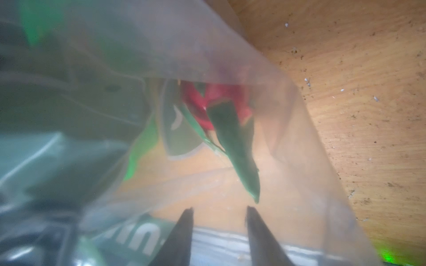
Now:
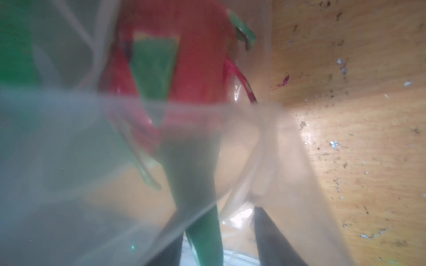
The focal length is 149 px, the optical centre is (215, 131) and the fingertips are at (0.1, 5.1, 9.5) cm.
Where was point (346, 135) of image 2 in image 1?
[316, 122]
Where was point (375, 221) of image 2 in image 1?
[346, 184]
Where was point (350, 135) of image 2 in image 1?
[318, 122]
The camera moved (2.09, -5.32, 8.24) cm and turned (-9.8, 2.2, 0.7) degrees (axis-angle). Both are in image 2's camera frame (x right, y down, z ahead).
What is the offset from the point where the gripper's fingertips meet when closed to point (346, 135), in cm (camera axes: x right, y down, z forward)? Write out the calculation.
In image 1: (316, 122)
Lens distortion: small
Without the rotation = (316, 122) rotated by (9.8, -2.2, -0.7) degrees = (310, 95)
Disparity in y = 95 - 135 = -40 px
Pixels from centre = 95 - 131 = -36 px
Depth = (focal length * move down - pixels from centre * move ahead) / disparity = (149 * (-5.32) - (-36) * 8.24) / (-40) = (-792.68 - (-296.64)) / (-40) = -496.04 / (-40) = 12.4 cm
Right of the camera = (x - centre x) * depth / focal length = (346 - 215) * 12.4 / 149 = 10.9 cm
Down from the camera = (y - centre y) * depth / focal length = (135 - 131) * 12.4 / 149 = 0.3 cm
From the fingertips = (right, down, depth) - fingertips = (10.9, 0.3, 12.4) - (0.1, 5.1, 9.5) = (10.8, -4.8, 2.9) cm
Would closing now pinch that exact spot? no
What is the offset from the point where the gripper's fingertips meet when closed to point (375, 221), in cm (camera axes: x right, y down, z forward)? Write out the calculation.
In image 1: (346, 184)
Lens distortion: small
Without the rotation = (346, 184) rotated by (9.8, -2.2, -0.7) degrees = (331, 154)
Disparity in y = 154 - 221 = -67 px
Pixels from centre = 154 - 131 = 23 px
Depth = (focal length * move down - pixels from centre * move ahead) / disparity = (149 * (-5.32) - 23 * 8.24) / (-67) = (-792.68 - 189.52) / (-67) = -982.2 / (-67) = 14.7 cm
Right of the camera: about 15.9 cm
Down from the camera: about 8.3 cm
From the fingertips = (right, down, depth) - fingertips = (15.9, 8.3, 14.7) - (0.1, 5.1, 9.5) = (15.8, 3.2, 5.2) cm
Would closing now pinch that exact spot? no
